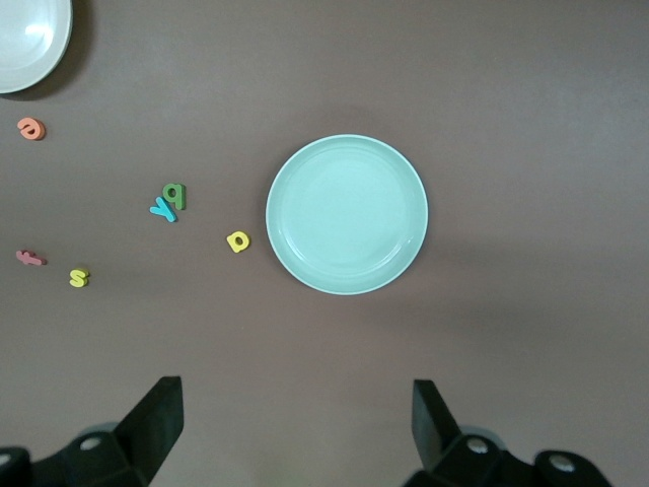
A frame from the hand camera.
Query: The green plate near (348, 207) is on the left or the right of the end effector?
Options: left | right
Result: right
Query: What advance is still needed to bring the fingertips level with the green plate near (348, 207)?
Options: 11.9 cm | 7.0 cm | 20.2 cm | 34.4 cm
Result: 34.4 cm
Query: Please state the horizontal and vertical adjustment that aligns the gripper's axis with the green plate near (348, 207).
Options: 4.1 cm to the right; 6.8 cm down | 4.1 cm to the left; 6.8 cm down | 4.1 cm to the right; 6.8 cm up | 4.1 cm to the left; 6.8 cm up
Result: 4.1 cm to the right; 6.8 cm up
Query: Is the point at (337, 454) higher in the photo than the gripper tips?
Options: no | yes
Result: no
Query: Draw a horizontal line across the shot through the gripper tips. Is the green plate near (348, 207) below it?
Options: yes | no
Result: no
